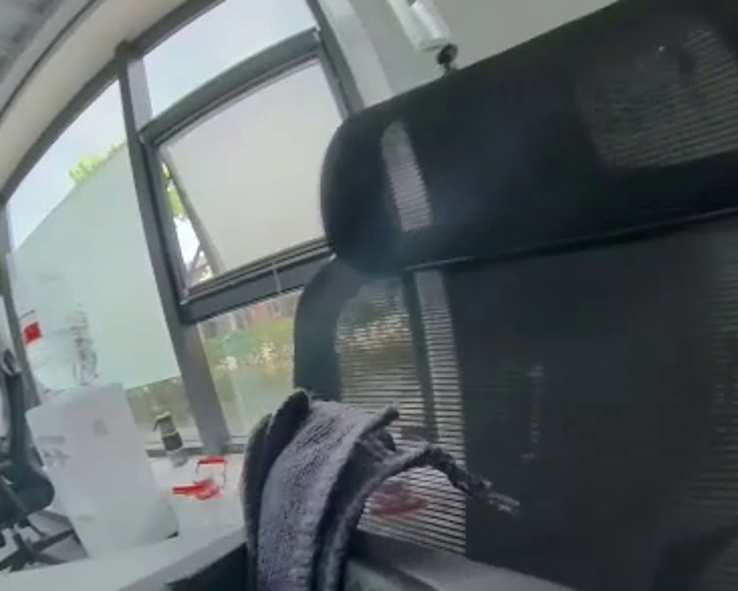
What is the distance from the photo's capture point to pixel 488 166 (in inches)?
8.91

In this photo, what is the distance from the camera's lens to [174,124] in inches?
45.87

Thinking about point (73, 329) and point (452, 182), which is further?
point (73, 329)

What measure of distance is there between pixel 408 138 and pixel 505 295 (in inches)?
5.55

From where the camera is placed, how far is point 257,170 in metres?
1.220

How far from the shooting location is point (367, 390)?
29.2 centimetres

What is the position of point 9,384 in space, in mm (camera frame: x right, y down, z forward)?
(-1706, 323, 787)

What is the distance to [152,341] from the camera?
1228 millimetres

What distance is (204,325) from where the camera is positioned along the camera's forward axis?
1.216m

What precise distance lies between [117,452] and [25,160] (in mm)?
2325

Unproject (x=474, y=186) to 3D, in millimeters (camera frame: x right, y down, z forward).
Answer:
(78, -80, 232)

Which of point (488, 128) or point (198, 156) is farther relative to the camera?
point (198, 156)

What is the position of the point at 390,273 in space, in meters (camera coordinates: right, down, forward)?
(0.018, -0.019, 0.272)

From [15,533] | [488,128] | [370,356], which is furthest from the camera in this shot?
[15,533]

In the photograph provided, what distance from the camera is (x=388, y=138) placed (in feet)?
0.838

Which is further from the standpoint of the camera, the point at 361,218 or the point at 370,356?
the point at 370,356

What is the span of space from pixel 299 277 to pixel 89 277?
4.233 ft

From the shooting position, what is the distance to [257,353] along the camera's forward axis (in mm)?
1201

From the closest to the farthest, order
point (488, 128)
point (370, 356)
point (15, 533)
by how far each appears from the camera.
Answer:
point (488, 128)
point (370, 356)
point (15, 533)

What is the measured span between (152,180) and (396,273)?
4.676ft

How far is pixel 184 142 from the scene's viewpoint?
1246 millimetres

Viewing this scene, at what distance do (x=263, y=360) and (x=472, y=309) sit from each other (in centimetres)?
110.4
